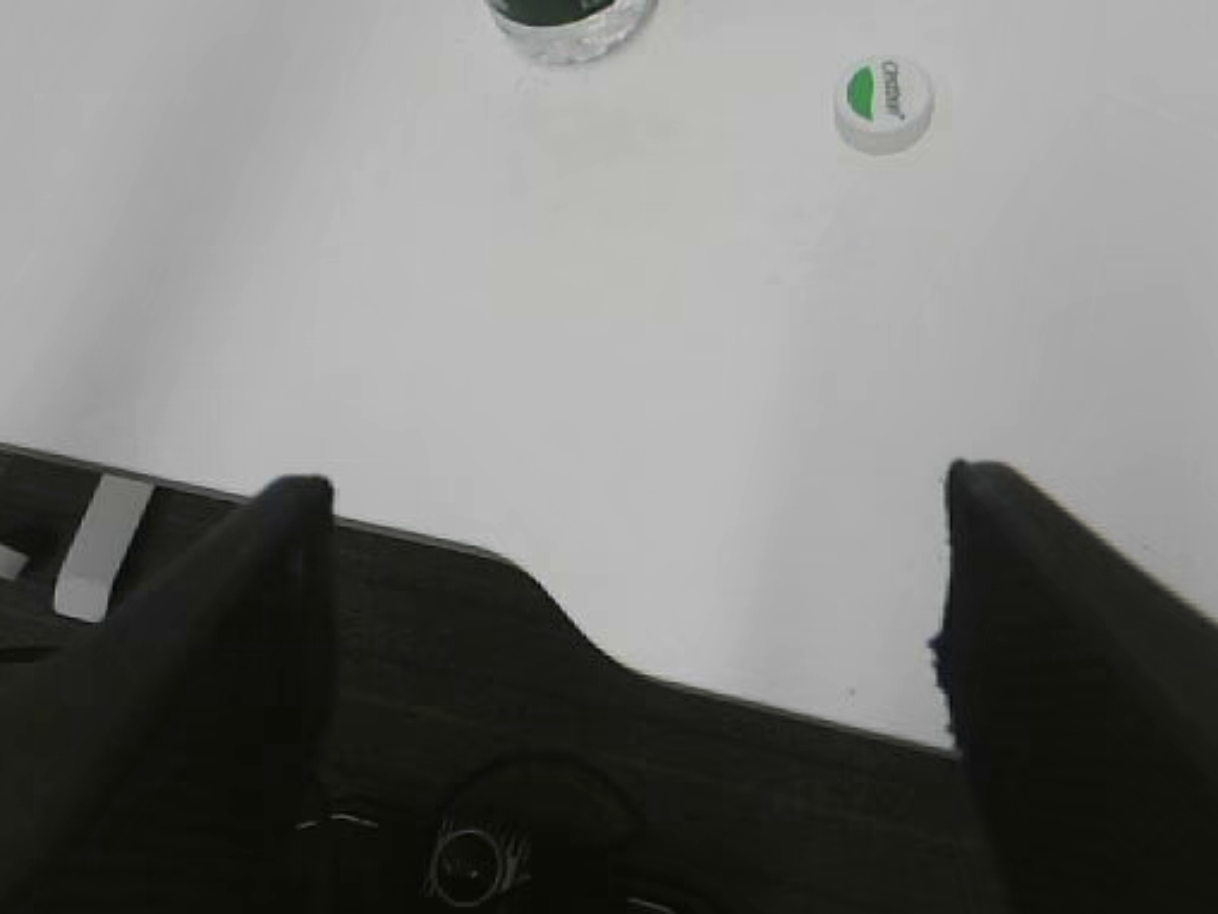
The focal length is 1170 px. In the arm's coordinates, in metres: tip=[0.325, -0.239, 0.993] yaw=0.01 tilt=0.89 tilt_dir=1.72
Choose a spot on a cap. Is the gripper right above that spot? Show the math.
Cap: pixel (884, 101)
Going straight down, the gripper lands at: (816, 849)
Gap right in the picture ≈ 0.051 m
Gap up in the picture ≈ 0.199 m
Picture right, in the arm's axes = (cos(yaw), sin(yaw)) = (cos(0.01), sin(0.01)) = (1.000, 0.010)
Picture up, in the arm's axes = (-sin(yaw), cos(yaw)) = (-0.010, 1.000)
Move = gap right * picture right + gap up * picture up = 0.051 * (1.000, 0.010) + 0.199 * (-0.010, 1.000) = (0.049, 0.200) m
Target = tip + move = (0.325, -0.239) + (0.049, 0.200) = (0.374, -0.039) m
Length of the move = sqrt(0.049^2 + 0.200^2) = 0.206 m
Lined up (within 0.02 m)? 0.206 >= 0.02, so no
